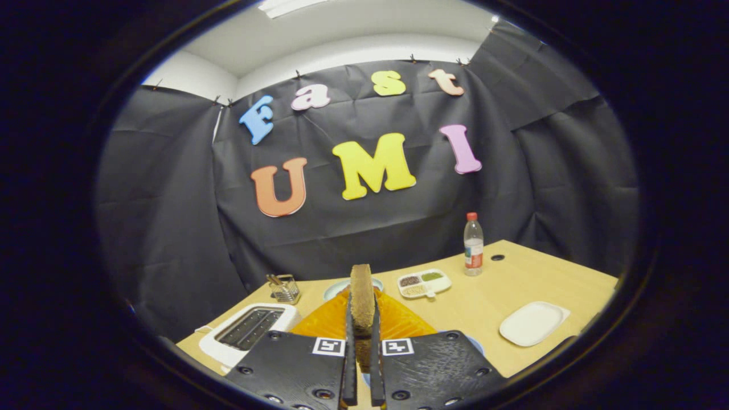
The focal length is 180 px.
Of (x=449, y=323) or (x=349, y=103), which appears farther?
(x=349, y=103)

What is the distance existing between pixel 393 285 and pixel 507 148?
3.409 ft

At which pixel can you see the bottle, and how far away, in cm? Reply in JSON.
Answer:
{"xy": [472, 245], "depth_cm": 48.6}

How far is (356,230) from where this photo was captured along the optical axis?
83.9cm

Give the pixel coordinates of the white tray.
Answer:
(533,323)

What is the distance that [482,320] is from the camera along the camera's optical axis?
10.59 inches

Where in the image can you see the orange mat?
(393, 322)

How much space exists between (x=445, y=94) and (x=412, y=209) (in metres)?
0.839

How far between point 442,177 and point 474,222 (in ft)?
1.380

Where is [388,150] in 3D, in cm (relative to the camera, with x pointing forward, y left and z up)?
(86.6, -9.0, 33.0)

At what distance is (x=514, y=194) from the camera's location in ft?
2.644

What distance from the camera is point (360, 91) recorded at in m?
0.855

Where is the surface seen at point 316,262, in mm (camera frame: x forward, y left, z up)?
(825, 256, -302)

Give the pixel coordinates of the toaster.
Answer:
(249, 331)

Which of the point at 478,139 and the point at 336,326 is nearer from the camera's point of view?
the point at 336,326

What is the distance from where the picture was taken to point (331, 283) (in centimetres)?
67.1

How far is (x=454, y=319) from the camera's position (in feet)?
1.026

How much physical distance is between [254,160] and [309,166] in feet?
1.144

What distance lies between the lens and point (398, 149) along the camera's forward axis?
2.840ft

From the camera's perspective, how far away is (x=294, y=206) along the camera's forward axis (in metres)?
0.837

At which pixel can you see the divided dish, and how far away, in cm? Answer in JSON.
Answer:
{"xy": [424, 283], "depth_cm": 52.3}

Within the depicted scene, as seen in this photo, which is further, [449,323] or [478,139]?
[478,139]

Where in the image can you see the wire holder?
[284, 288]
